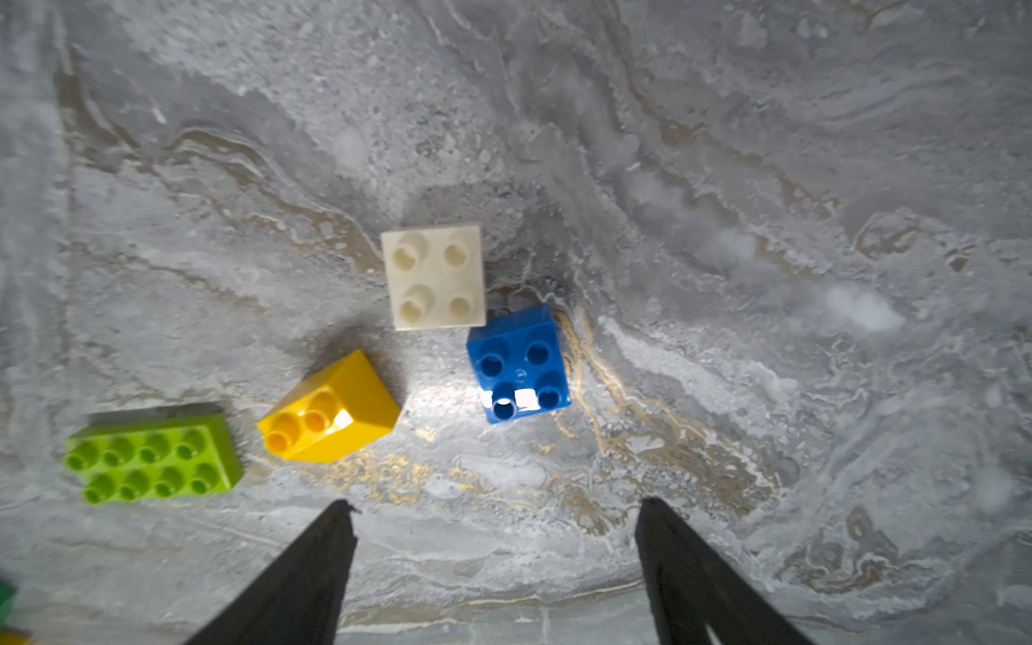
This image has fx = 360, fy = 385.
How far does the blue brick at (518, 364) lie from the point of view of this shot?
The depth is 126 millimetres.
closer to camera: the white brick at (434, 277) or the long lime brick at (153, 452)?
The white brick, by the look of it.
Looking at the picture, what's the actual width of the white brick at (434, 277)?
Approximately 32 millimetres.
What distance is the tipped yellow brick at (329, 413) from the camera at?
Somewhere near 123 millimetres.
